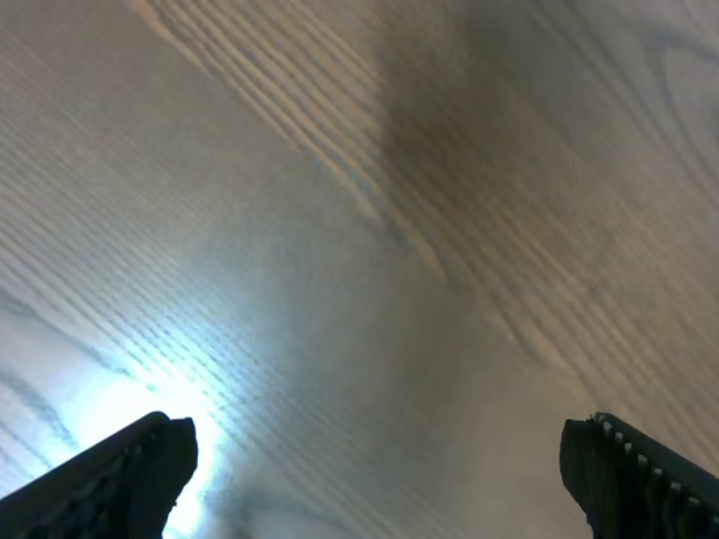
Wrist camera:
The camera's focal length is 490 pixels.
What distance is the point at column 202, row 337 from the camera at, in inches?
Roughly 13.3 inches

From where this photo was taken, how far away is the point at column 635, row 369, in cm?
Roughly 37.7 centimetres

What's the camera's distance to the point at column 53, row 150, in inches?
Roughly 12.7 inches

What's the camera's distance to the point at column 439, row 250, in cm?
Roughly 35.5 centimetres

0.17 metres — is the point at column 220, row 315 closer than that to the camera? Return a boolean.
False

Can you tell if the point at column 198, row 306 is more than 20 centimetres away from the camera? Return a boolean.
True

